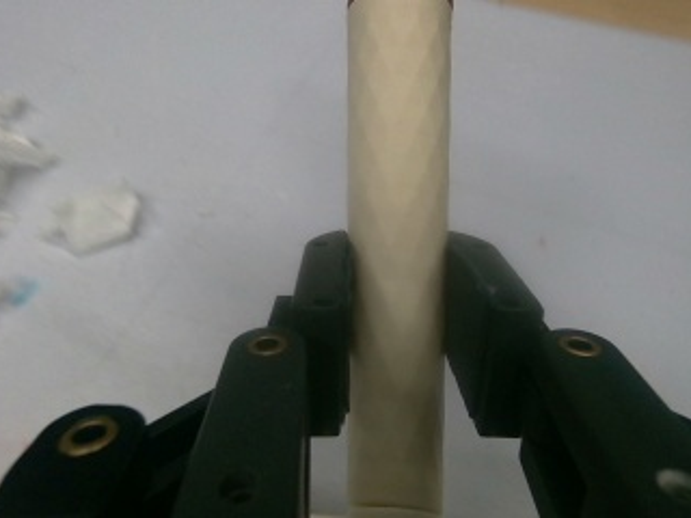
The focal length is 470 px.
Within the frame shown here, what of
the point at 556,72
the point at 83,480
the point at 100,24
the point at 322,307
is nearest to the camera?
the point at 83,480

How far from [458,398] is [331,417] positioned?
0.095 metres

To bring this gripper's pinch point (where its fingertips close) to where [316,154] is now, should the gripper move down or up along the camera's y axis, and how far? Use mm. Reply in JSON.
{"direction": "up", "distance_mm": 56}

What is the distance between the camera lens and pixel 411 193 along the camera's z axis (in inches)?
3.57

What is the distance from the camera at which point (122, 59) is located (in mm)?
259

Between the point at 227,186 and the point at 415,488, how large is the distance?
15.5 cm

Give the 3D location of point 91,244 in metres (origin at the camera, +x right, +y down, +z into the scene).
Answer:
(-0.104, -0.006, 0.195)

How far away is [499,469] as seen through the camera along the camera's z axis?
14.9 centimetres

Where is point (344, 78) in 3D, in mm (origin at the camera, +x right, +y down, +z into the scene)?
(0, -96, 249)

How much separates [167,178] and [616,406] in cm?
20.1

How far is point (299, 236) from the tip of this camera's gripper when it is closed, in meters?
0.091

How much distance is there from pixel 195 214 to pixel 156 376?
0.071 m

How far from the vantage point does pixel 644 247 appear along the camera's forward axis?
19.2 centimetres

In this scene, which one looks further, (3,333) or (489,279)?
(3,333)

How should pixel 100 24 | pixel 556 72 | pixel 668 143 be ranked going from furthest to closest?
pixel 100 24 → pixel 556 72 → pixel 668 143

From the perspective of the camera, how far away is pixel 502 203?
20.4 cm

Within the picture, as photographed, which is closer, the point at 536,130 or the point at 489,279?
the point at 489,279

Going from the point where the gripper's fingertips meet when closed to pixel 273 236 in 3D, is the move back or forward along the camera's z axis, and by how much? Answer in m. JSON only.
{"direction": "forward", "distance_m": 0.084}

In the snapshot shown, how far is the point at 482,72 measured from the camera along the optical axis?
0.251 m

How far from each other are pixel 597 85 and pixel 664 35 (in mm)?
75

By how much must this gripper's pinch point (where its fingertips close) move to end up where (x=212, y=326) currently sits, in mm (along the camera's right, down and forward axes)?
(-61, 19, 64)

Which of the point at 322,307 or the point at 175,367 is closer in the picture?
the point at 322,307

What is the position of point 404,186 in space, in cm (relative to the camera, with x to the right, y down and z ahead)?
(1.2, -1.4, 9.0)

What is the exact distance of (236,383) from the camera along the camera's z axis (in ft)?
0.215

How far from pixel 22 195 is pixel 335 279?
0.625 feet

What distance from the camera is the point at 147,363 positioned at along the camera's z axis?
0.168 m

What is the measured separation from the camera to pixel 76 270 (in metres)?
0.189
